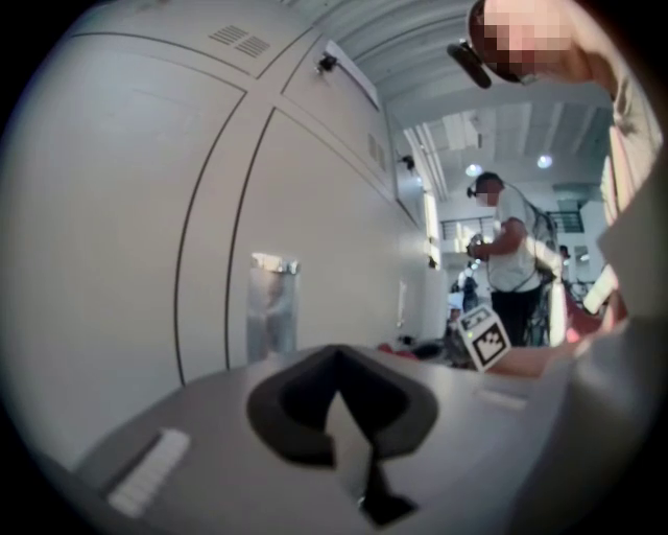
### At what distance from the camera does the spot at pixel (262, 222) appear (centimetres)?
10.9

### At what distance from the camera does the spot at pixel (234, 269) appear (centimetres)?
9.4

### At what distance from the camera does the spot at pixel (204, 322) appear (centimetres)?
7.7

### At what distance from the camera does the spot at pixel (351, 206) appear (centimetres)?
19.5

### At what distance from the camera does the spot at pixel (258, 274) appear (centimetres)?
10.6

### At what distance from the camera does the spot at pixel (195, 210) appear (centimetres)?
7.4

